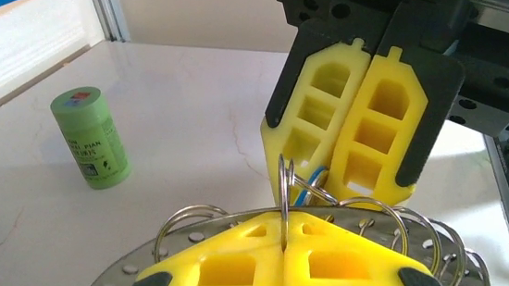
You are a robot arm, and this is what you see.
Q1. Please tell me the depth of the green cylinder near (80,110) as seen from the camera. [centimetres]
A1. It's 35.5 centimetres away.

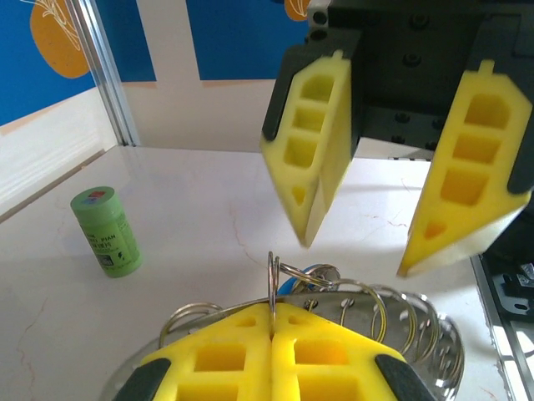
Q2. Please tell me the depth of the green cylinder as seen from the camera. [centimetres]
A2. It's 36.0 centimetres away.

